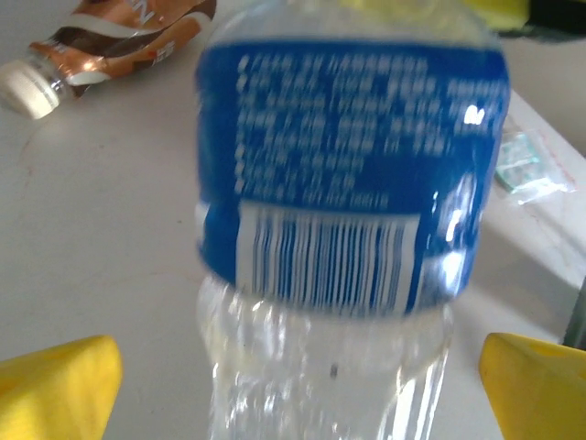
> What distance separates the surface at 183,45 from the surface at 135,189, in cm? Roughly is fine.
roughly 13 centimeters
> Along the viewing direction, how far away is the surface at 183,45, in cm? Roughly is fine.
roughly 28 centimeters
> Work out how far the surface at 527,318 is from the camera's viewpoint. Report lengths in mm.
roughly 309 millimeters
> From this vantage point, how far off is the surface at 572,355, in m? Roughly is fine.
roughly 0.08 meters
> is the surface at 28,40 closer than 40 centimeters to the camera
yep
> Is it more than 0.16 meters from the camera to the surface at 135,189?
yep
